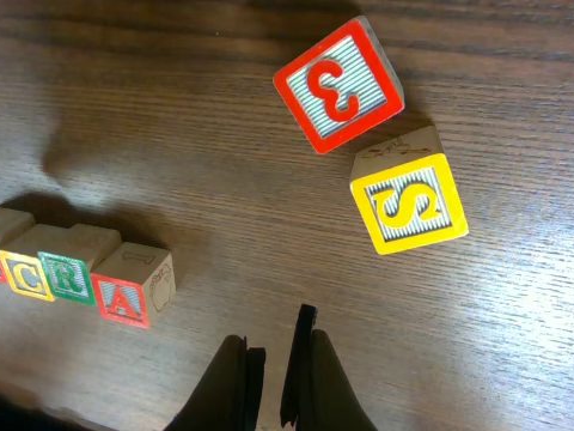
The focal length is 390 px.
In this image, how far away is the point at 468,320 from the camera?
0.183 m

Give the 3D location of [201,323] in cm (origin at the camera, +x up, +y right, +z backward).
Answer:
(-6.4, -5.1, -22.7)

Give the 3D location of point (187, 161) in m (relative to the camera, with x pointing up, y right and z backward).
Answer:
(0.025, -0.046, -0.176)

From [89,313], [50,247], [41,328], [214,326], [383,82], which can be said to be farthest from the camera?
[41,328]

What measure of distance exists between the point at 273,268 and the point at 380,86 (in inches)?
4.24

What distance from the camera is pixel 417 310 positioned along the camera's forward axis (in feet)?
0.614

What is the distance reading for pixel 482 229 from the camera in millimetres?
162

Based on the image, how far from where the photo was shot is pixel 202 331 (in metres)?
0.229

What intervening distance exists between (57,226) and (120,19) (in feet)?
0.407

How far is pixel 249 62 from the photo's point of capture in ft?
0.491

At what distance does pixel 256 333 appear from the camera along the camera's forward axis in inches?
8.64

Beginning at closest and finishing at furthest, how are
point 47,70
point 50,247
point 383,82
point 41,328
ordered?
point 383,82, point 47,70, point 50,247, point 41,328

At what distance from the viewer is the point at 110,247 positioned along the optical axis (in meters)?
0.199

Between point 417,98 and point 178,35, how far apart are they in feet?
0.311

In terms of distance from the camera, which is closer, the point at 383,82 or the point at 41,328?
the point at 383,82

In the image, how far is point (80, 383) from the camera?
29.4cm

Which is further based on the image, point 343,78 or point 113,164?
point 113,164

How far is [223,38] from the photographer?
148mm

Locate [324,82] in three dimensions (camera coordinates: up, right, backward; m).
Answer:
(0.040, 0.011, -0.119)

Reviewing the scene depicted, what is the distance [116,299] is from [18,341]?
0.566 ft

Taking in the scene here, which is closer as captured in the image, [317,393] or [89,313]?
[317,393]

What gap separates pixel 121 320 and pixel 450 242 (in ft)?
0.532

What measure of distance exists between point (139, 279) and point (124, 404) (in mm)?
168
